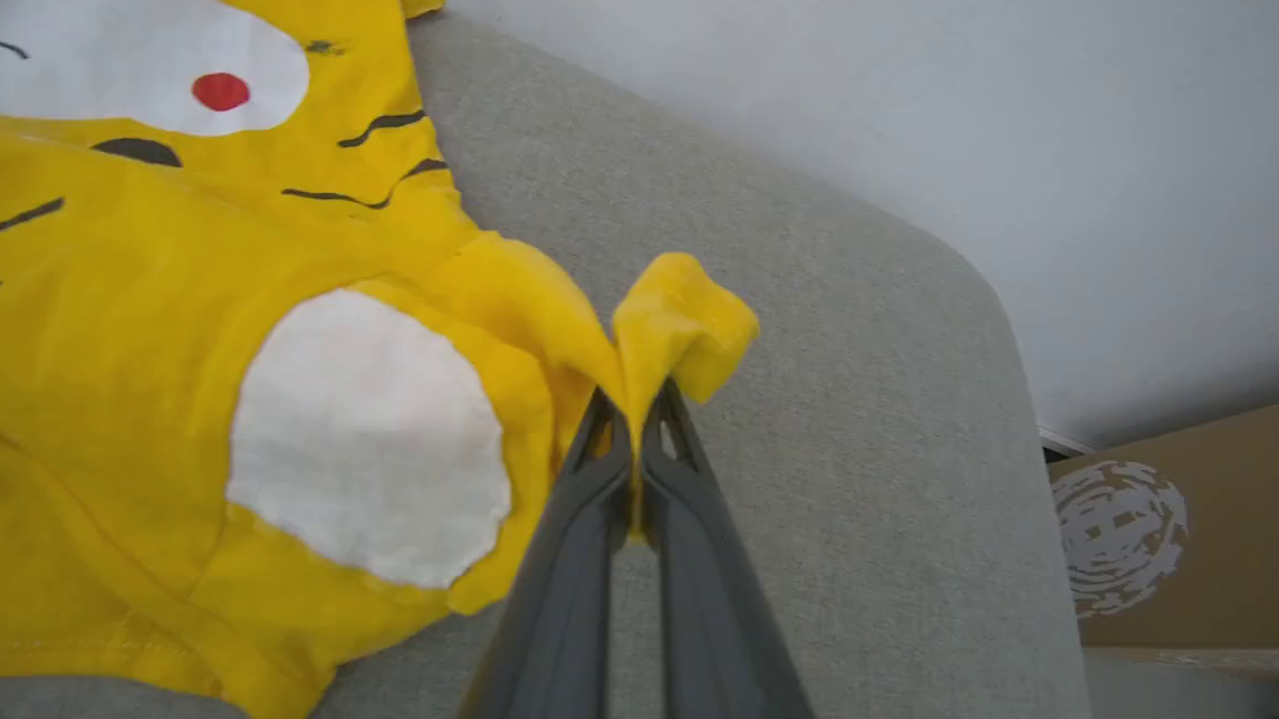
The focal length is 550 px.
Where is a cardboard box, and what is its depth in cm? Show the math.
Location: (1242, 495)
Edge pixels: (1201, 425), (1201, 665)
Size in the image = 665 − 425 = 240 px
Real size ≈ 26.6 cm
Distance = focal length × real size ÷ size in the image = 550 × 26.6 ÷ 240 = 61.0 cm
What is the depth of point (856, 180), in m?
0.497
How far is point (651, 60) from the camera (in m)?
0.438
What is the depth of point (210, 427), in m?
0.117
